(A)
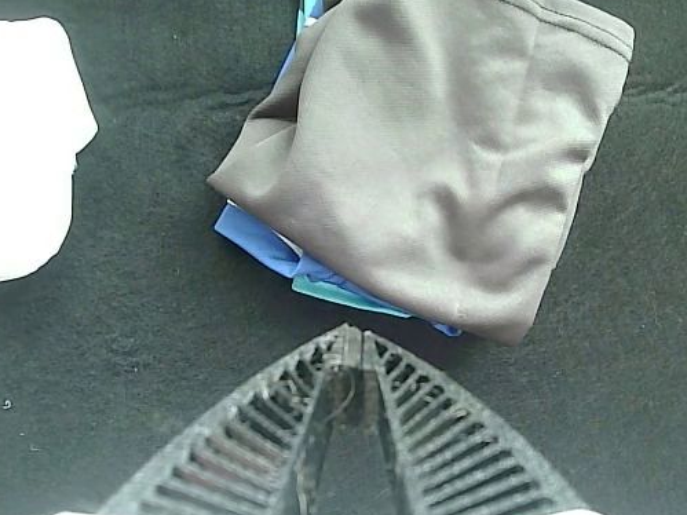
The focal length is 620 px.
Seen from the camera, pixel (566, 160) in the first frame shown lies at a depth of 29 centimetres.
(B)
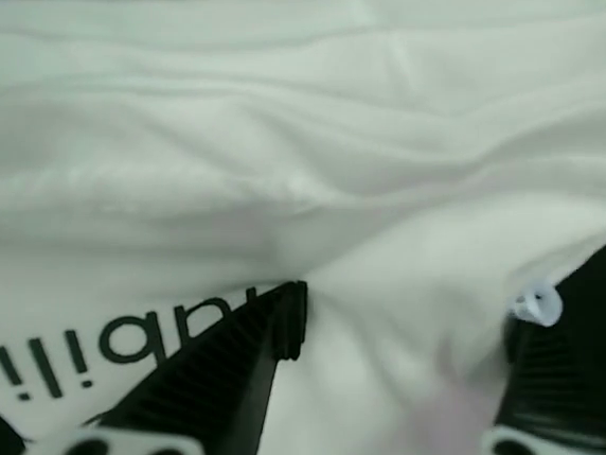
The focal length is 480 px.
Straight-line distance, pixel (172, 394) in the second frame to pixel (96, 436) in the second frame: 2 centimetres.
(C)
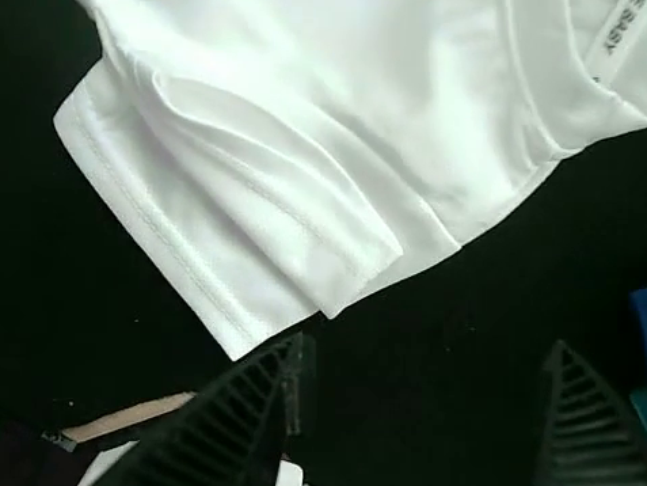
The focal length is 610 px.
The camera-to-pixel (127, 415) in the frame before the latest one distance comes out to 10 centimetres.
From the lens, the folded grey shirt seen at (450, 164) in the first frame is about 29 centimetres away.
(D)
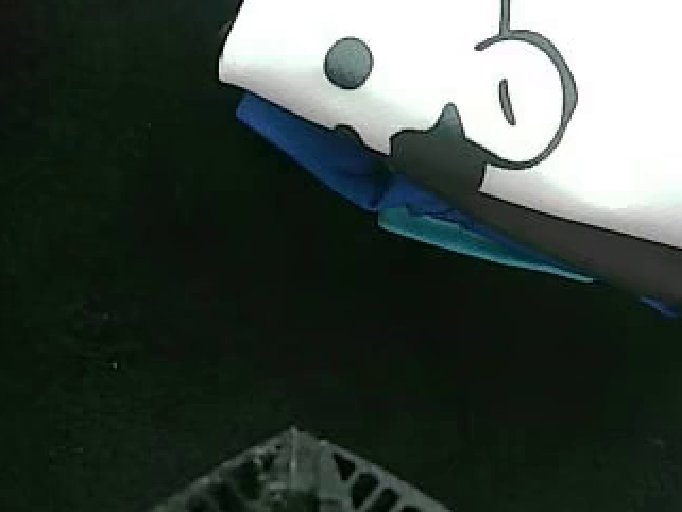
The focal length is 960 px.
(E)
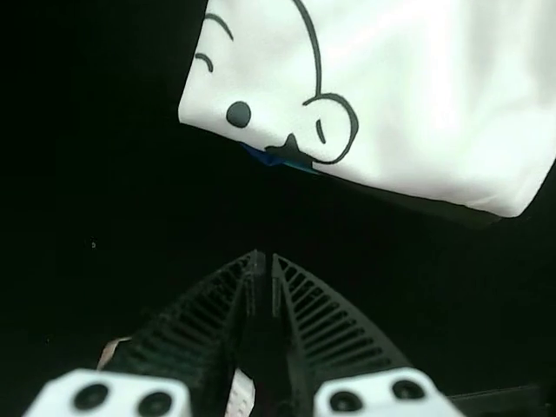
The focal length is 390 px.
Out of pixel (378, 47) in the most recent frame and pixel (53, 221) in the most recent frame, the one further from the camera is pixel (53, 221) in the most recent frame.
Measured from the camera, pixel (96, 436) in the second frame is 8 centimetres away.
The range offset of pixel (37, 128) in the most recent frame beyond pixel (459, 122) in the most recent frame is 8 centimetres.
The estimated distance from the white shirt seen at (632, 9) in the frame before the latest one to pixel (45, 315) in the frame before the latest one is 17 centimetres.
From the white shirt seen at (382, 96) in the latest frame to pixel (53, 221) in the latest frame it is 21 centimetres.
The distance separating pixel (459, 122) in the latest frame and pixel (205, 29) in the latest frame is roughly 10 centimetres.
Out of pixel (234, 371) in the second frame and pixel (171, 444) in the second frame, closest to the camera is pixel (171, 444) in the second frame.
